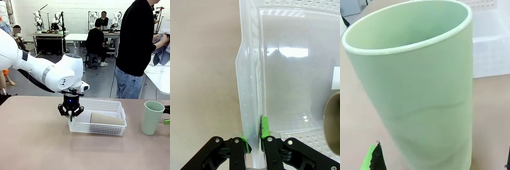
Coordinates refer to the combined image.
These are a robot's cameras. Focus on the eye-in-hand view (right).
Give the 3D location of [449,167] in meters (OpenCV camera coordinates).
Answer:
(0.020, 0.071, 0.188)

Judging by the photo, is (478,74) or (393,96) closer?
(393,96)

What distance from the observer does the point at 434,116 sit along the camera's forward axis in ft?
0.473

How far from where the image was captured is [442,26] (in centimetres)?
17.4

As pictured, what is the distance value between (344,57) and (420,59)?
424mm

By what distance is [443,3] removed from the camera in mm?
165

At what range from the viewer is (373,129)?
30.0 cm

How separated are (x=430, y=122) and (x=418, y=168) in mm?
67

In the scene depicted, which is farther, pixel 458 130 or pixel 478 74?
pixel 478 74

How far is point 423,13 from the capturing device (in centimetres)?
17.4

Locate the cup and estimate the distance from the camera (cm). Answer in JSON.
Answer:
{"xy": [425, 93], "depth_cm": 13.1}

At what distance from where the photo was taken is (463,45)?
5.03 inches

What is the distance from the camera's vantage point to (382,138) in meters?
0.283

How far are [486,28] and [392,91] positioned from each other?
1.314 ft

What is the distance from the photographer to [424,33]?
182 mm

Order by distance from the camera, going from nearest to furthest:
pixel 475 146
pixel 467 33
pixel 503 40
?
pixel 467 33 → pixel 475 146 → pixel 503 40

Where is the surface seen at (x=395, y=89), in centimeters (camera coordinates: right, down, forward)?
(-1.7, 0.3, 12.8)

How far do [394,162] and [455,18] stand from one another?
17.1 centimetres
